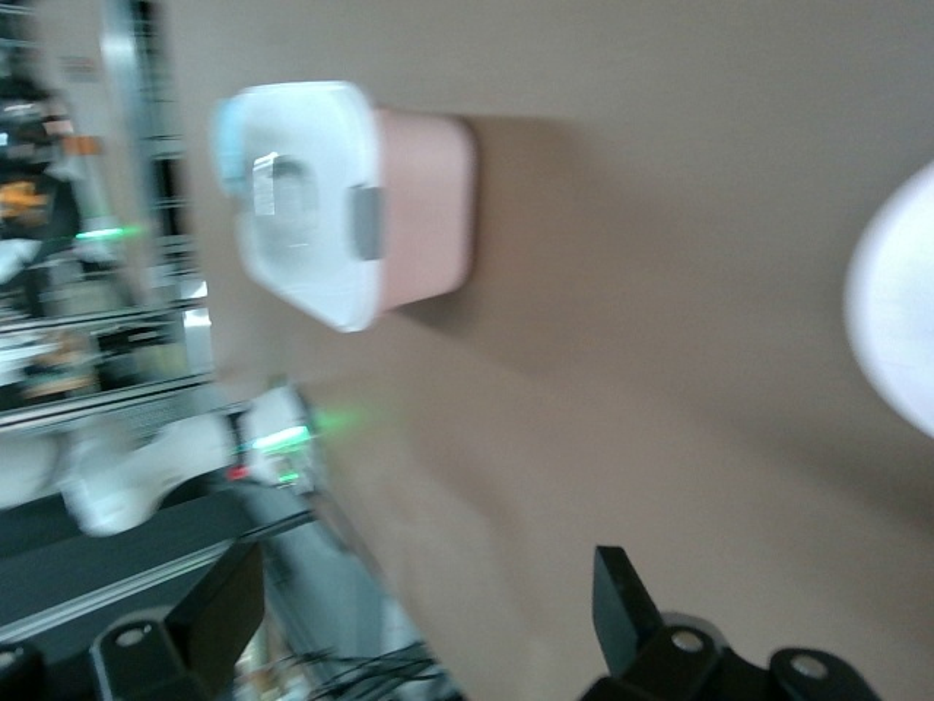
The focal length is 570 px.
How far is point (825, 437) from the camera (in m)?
0.387
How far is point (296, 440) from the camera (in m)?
1.091
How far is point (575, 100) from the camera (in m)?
0.490
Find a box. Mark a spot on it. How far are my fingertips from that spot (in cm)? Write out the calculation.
Where the fingertips would meet: pixel (433, 558), depth ≈ 16.4 cm
Box: pixel (336, 205), depth ≈ 54.0 cm
Ahead = object depth - fingertip depth = 54.0 - 16.4 = 37.6 cm
Right of the fingertips ≈ -11.8 cm
Down from the fingertips ≈ -20.1 cm
Straight-line distance = √(ahead² + right² + down²) = √(37.6² + (-11.8)² + (-20.1)²) = 44.2 cm
